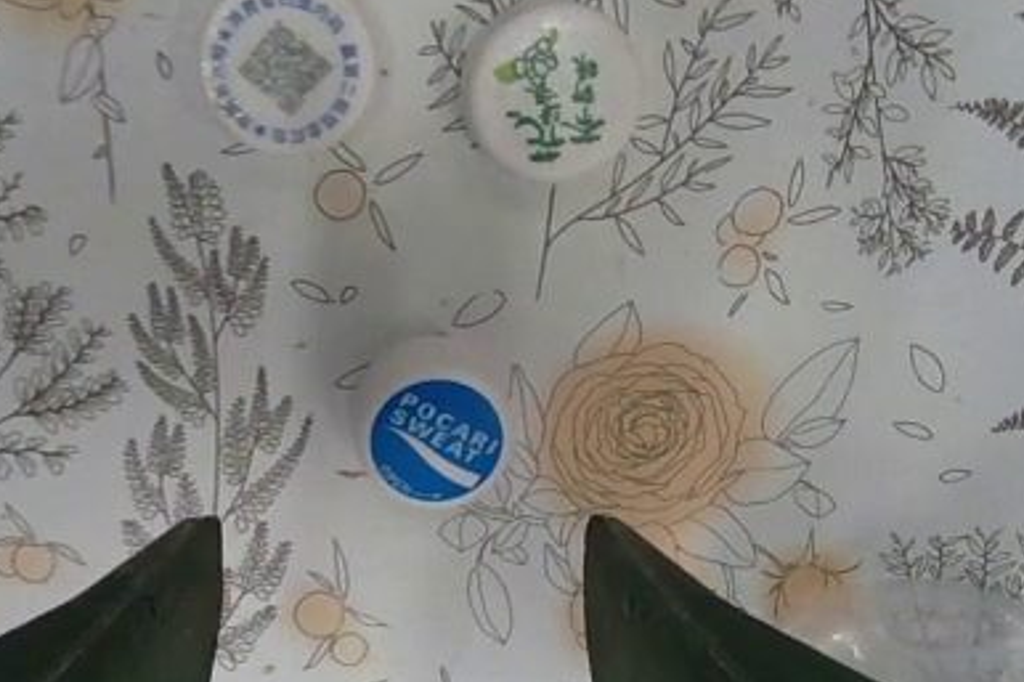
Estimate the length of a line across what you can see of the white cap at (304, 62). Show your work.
True span ≈ 2.8 cm
Opposite edges: (202, 62), (375, 62)
Span in pixels = 375 - 202 = 173 px
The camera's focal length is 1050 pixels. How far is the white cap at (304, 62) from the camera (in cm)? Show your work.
Depth = focal length · true span / span in pixels = 1050 · 2.8 / 173 = 17.0 cm
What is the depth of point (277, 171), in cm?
18.6
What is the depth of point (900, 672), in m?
0.235
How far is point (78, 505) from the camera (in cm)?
21.0
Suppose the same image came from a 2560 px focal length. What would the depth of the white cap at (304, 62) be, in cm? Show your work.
Depth = focal length · true span / span in pixels = 2560 · 2.8 / 173 = 41.4 cm
